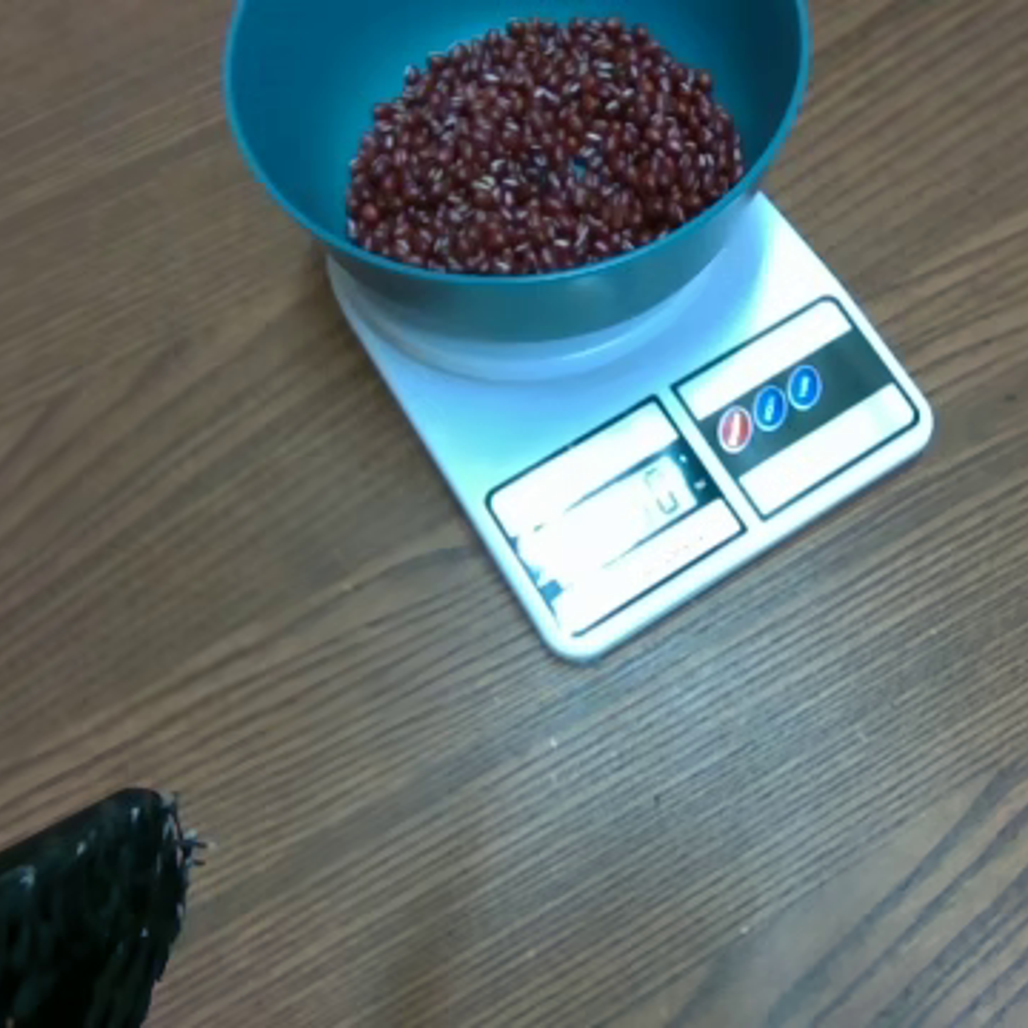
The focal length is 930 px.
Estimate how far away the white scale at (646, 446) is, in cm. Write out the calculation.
Physical size ~ 15.1 cm
Edges: (443, 473), (807, 247)
Size in the image = sqrt((807 - 443)**2 + (473 - 247)**2) = 428 px
Distance = focal length * physical size / size in the image = 930 * 15.1 / 428 = 32.8 cm
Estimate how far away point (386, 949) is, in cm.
27.5
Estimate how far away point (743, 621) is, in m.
0.308
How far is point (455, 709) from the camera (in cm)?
30.0
